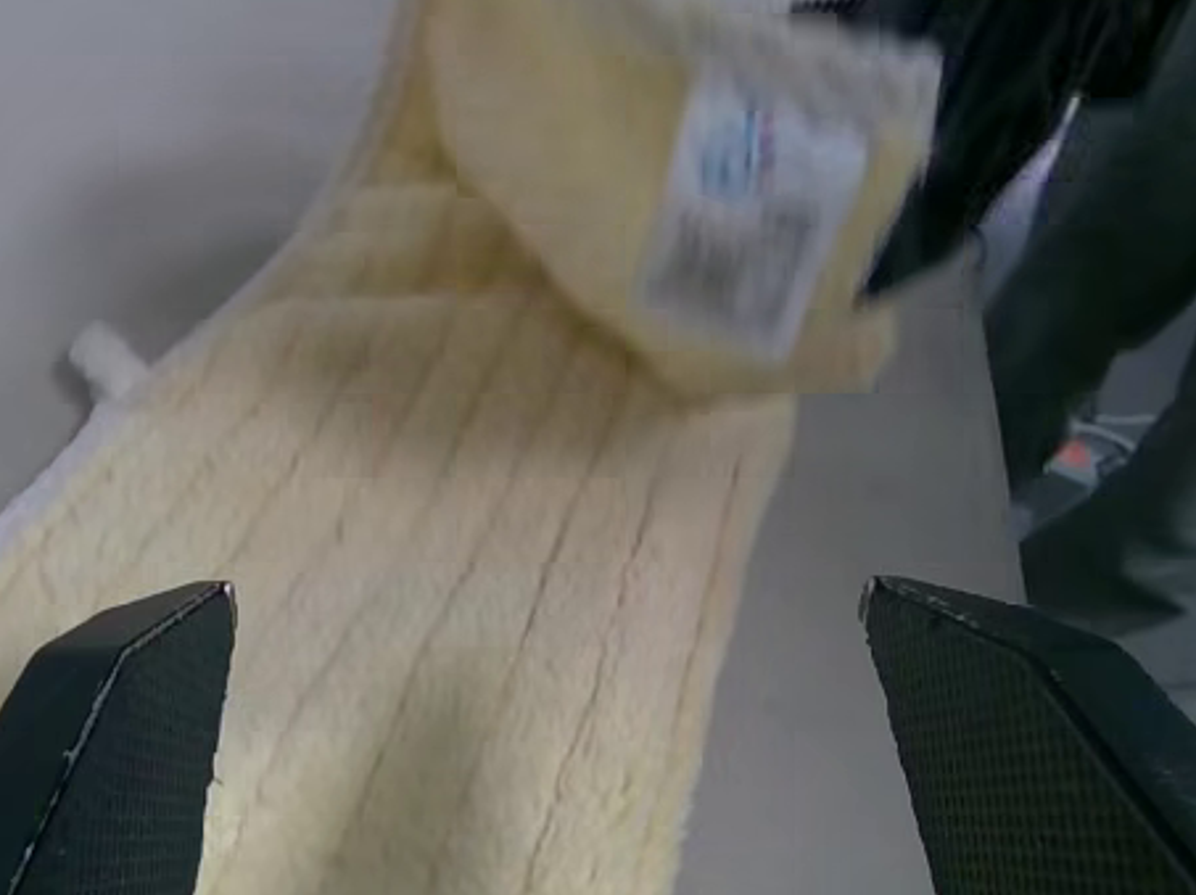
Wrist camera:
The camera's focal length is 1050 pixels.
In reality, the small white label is 2.5 cm wide.
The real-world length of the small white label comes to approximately 3.5 cm.
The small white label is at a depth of 14.4 cm.
